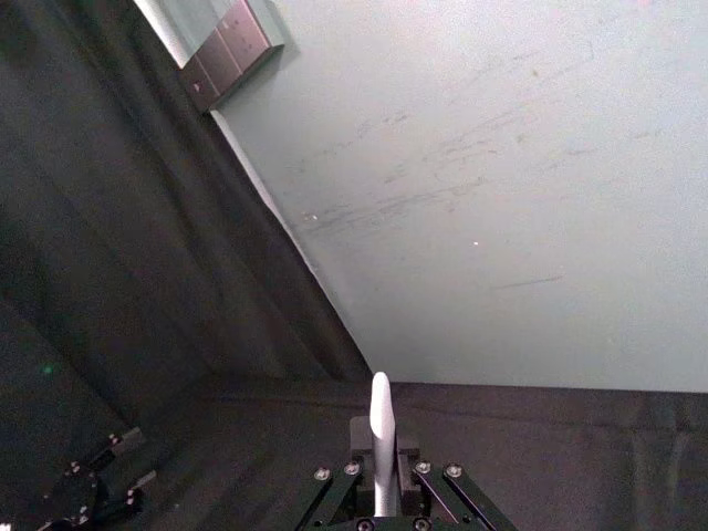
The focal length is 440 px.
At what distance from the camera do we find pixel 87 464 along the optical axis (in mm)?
464

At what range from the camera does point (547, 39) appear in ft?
1.724

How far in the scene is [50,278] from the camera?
79.7cm

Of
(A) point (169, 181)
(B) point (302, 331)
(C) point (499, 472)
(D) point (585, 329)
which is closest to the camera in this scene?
(C) point (499, 472)

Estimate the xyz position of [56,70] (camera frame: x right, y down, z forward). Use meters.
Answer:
(-0.547, -0.362, 0.796)

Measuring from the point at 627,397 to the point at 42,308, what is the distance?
906mm

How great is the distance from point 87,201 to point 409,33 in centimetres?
66.0

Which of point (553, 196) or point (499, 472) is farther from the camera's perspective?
point (553, 196)

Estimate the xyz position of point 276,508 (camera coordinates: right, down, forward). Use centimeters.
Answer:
(-8.1, 25.3, 45.2)

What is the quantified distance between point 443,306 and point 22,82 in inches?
34.27

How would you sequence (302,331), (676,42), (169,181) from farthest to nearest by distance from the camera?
(302,331) → (169,181) → (676,42)

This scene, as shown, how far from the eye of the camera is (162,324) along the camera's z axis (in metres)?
0.910

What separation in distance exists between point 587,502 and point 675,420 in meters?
0.093

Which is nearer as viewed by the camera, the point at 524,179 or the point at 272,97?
the point at 524,179

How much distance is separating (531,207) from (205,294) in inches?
26.55

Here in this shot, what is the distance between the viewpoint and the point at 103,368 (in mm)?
847

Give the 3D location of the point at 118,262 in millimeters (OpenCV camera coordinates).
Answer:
(-467, -7, 862)

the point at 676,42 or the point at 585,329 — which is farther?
the point at 585,329

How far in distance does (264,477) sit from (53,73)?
2.633 ft

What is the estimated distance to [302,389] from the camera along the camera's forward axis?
65.8cm

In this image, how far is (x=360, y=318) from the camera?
1.011 metres

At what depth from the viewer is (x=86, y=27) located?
81.4 cm

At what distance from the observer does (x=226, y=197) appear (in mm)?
930
